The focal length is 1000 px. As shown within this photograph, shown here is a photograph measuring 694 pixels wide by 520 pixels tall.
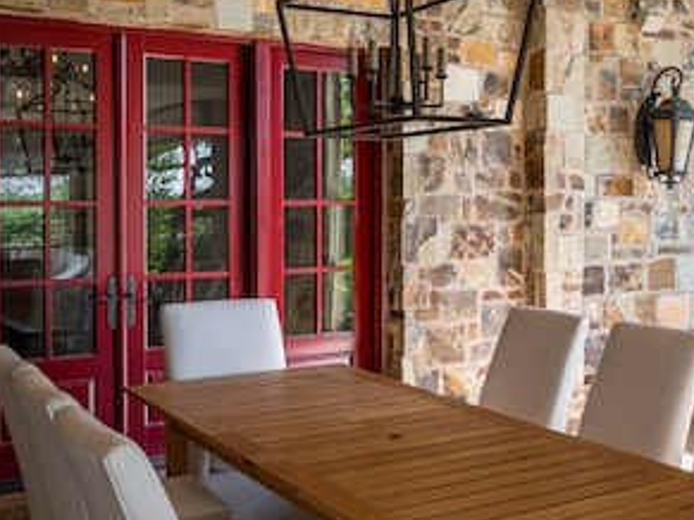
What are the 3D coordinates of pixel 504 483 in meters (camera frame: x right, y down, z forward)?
(0.38, 0.53, 2.37)

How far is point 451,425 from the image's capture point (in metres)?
2.96

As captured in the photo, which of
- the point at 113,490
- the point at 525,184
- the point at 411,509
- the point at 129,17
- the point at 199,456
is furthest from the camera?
the point at 525,184

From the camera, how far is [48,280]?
4.55 meters

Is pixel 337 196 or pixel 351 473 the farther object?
pixel 337 196

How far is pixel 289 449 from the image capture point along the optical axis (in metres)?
2.72

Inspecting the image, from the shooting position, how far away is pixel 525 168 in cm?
548

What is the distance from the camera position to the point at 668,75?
6.04 m

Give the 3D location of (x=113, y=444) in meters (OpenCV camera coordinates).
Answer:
(-0.40, 0.32, 1.85)

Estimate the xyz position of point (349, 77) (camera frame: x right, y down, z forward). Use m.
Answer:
(0.02, -0.93, 5.10)

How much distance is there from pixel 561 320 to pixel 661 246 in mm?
3022

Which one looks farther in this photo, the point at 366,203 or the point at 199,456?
the point at 366,203

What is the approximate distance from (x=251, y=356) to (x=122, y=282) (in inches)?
35.8

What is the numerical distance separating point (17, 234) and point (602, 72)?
3367 millimetres

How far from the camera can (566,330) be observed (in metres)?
3.29

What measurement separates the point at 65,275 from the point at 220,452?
6.63 ft

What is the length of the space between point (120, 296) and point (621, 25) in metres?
3.32

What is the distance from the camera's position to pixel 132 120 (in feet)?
15.3

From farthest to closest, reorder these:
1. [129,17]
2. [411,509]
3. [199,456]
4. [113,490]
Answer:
1. [129,17]
2. [199,456]
3. [411,509]
4. [113,490]

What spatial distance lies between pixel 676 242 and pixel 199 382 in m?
3.61

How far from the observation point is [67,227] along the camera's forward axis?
4596mm

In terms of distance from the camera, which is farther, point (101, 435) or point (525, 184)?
point (525, 184)

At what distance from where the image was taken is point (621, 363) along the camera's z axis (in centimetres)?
303
